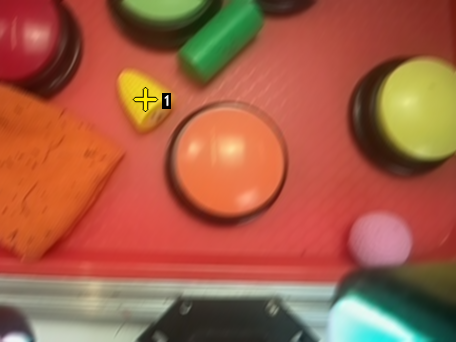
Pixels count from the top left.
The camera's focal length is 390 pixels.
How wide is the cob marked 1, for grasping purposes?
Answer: 0.028 m
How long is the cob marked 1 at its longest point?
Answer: 0.043 m
